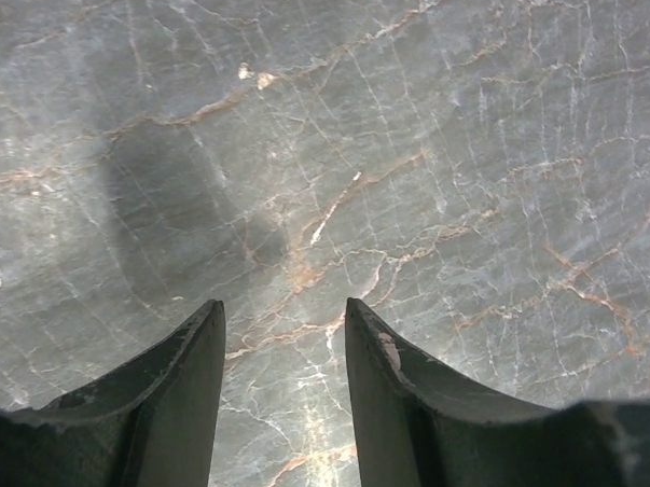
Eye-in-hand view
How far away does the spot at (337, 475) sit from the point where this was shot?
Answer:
The depth is 21.6 cm.
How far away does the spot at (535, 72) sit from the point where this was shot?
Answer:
The depth is 19.9 cm.
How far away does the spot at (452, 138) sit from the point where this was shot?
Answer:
The depth is 19.2 cm.
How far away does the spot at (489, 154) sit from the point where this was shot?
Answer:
The depth is 20.1 cm.
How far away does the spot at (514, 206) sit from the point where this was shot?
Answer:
The depth is 21.3 cm.
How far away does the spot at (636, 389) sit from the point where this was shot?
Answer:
The depth is 28.5 cm.
